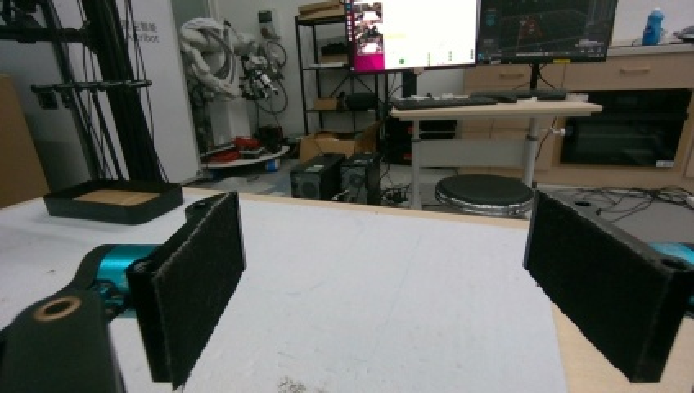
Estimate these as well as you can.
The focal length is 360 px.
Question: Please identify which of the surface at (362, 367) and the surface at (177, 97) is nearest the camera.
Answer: That's the surface at (362, 367).

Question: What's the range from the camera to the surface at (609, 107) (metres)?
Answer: Estimated at 2.20 m.

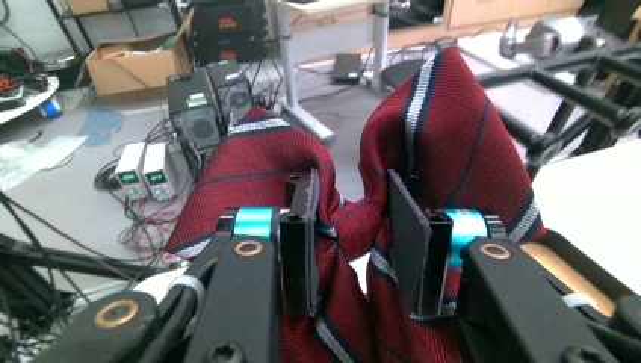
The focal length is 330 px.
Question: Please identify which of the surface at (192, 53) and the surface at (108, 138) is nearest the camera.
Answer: That's the surface at (108, 138).

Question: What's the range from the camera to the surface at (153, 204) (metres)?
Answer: Estimated at 1.41 m.

